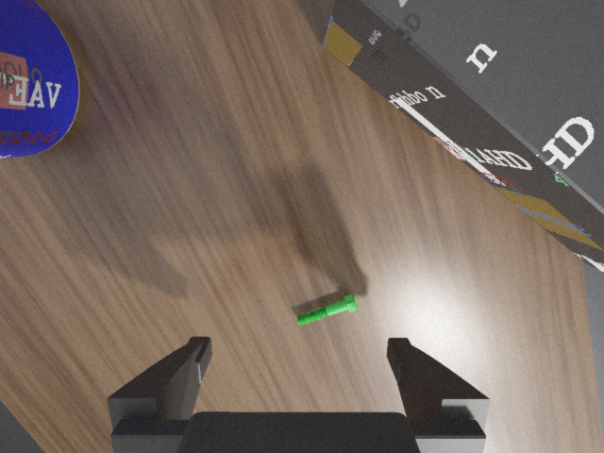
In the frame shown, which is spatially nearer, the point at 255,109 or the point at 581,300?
the point at 255,109

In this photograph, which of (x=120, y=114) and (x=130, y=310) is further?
(x=130, y=310)

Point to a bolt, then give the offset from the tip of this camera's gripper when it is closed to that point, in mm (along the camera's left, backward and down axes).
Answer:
(329, 310), offset (-15, -15, -13)

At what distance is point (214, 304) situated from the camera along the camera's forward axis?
16.0 centimetres

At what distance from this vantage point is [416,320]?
0.17 m

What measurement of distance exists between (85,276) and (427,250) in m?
0.17

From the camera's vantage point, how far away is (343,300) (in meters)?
0.16

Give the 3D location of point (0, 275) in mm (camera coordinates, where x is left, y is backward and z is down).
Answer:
(151, -154, 24)

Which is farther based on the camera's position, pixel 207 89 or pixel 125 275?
pixel 125 275

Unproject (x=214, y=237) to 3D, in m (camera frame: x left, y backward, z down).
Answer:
(0.042, -0.150, 0.005)

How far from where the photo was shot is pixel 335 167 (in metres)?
0.14

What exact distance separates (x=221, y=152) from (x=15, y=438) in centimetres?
21.7

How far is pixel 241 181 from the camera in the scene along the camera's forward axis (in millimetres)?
142

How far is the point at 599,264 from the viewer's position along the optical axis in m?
0.14

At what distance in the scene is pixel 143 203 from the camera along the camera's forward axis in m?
0.14

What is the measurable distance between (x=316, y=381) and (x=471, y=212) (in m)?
0.12

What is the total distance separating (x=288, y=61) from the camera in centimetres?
12.8

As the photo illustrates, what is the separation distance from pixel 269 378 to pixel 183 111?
0.15 metres
